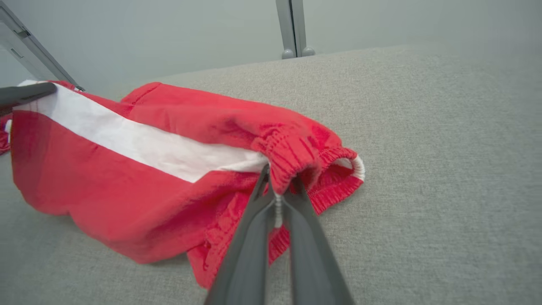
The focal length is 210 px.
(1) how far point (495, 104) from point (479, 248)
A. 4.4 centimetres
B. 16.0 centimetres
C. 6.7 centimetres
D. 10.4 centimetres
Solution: B
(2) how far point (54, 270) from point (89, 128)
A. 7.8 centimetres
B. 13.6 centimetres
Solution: B
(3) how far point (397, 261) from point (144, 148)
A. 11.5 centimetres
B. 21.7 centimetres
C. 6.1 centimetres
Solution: B
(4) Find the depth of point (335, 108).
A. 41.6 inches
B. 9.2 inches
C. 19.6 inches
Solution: B
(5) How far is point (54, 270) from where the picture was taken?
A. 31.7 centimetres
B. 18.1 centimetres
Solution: B
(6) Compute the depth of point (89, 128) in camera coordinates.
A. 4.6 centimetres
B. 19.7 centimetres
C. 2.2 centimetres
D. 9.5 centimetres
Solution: B
